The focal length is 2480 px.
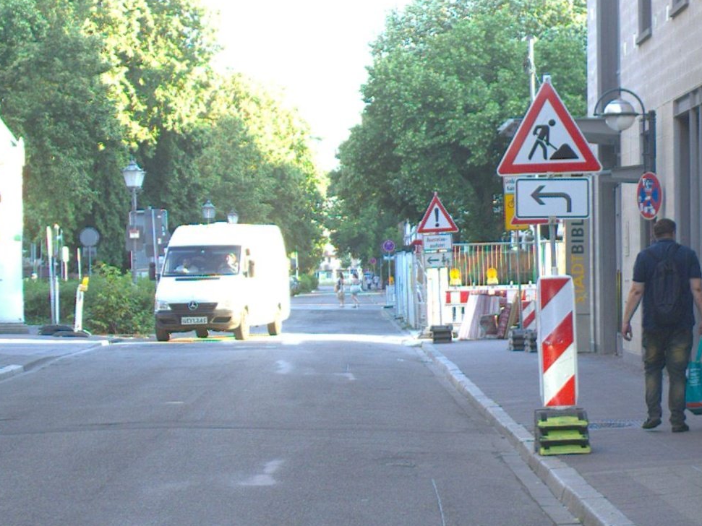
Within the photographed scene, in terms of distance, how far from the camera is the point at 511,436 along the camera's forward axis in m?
23.4

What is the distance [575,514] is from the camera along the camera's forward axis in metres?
16.0

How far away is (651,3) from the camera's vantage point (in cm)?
3508

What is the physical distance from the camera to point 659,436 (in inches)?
838

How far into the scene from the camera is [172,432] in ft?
75.7

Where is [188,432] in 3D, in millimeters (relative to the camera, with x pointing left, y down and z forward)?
(1516, 1568, 23076)

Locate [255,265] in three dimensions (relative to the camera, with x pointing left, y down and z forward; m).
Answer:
(2.00, 0.06, 52.12)

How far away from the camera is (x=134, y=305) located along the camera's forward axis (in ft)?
193

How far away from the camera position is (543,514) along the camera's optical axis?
1603 cm

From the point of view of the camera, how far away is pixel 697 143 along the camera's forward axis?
30.3 meters

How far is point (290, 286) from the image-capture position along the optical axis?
54400 millimetres
